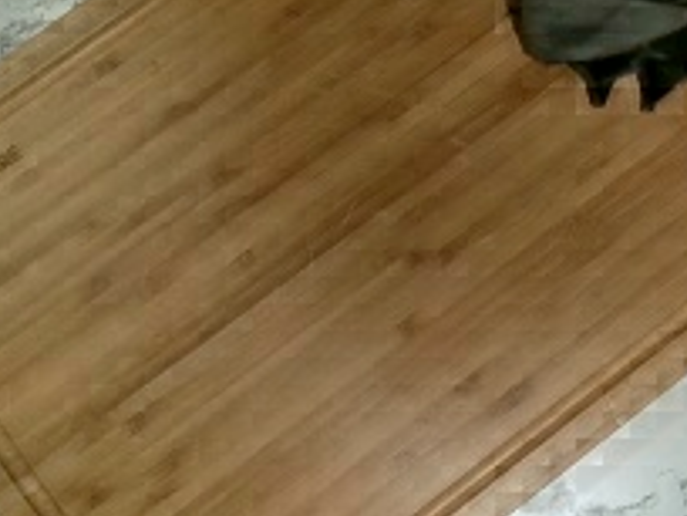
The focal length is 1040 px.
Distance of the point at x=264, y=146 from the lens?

roughly 0.464 m

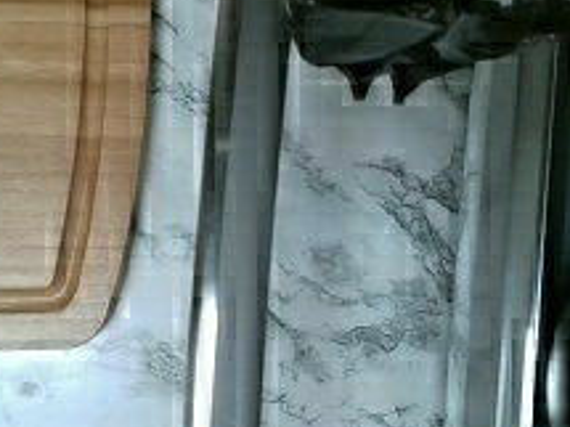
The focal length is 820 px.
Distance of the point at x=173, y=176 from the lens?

roughly 0.340 m

